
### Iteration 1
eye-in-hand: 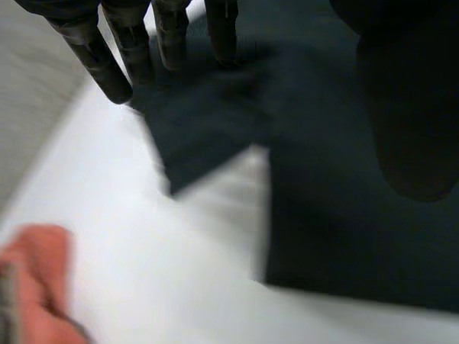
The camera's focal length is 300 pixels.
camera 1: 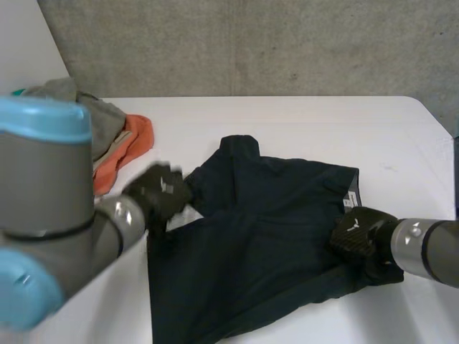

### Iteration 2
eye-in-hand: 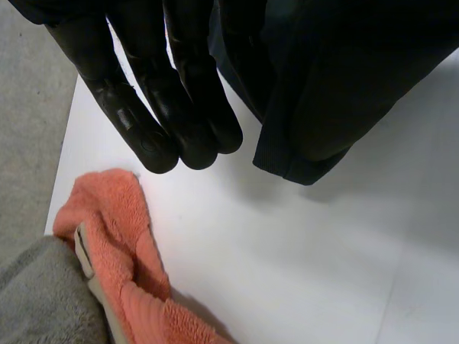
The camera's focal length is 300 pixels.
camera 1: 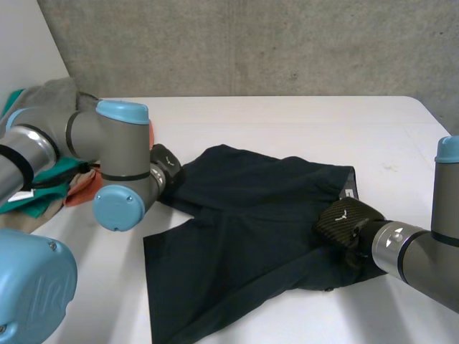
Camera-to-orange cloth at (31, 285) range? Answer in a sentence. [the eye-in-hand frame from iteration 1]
Relative to the camera, the orange cloth at (31, 285) sits at a depth of 13.3 inches.
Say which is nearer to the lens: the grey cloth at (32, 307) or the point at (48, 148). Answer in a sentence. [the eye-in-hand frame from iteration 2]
Weighing the grey cloth at (32, 307) against the point at (48, 148) for camera distance, the nearer is the grey cloth at (32, 307).
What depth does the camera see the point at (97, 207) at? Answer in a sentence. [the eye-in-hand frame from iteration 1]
The point at (97, 207) lies at roughly 16.0 inches from the camera.
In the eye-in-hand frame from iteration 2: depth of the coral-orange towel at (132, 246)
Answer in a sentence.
The coral-orange towel at (132, 246) appears at a camera distance of 10.0 inches.
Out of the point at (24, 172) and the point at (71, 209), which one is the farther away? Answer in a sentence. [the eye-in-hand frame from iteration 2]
Between the point at (71, 209) and the point at (24, 172), the one that lies farther from the camera is the point at (24, 172).
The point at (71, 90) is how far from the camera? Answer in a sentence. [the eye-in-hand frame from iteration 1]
The estimated depth of the point at (71, 90) from the camera is 25.8 inches.
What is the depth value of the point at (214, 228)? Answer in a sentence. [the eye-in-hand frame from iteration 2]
From the lens, the point at (214, 228) is about 8.5 inches away.
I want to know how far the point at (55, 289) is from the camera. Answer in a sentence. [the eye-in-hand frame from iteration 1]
From the lens, the point at (55, 289) is about 13.7 inches away.
